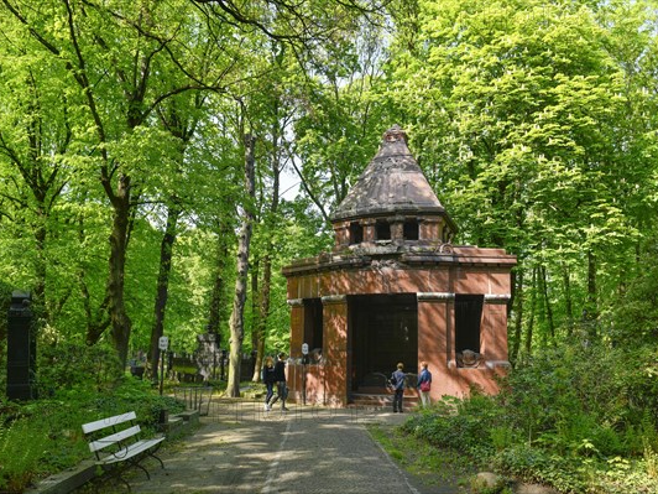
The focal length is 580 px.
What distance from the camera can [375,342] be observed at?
22.8 meters

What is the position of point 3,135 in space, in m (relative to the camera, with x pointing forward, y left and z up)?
(19.78, 11.13, 3.80)

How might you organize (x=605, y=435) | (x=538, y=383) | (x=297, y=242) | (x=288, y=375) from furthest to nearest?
1. (x=297, y=242)
2. (x=288, y=375)
3. (x=538, y=383)
4. (x=605, y=435)

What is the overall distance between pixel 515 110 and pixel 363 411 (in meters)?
14.6

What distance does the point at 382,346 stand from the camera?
74.6ft

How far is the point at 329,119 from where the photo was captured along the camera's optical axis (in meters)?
28.5

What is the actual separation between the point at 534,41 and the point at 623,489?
67.5ft

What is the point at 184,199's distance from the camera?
17.4 m

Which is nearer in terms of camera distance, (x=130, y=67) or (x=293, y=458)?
(x=293, y=458)

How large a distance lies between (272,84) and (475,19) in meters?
14.1

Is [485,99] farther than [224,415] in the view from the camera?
Yes

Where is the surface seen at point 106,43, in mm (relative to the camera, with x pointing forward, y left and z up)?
(16979, 6519, 5957)

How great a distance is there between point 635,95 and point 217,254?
2031 cm

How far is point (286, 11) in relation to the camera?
9413 millimetres

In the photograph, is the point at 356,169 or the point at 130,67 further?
the point at 356,169

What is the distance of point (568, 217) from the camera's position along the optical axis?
971 inches

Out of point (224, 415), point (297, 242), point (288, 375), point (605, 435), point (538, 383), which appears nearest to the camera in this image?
point (605, 435)

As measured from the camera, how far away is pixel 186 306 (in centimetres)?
2925

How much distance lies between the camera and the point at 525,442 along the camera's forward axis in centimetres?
964

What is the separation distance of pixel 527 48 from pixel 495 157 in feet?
16.1

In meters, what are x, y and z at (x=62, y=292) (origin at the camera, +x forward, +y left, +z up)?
(21.48, 9.89, -1.70)

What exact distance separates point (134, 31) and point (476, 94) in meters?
14.7

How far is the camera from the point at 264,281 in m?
33.3
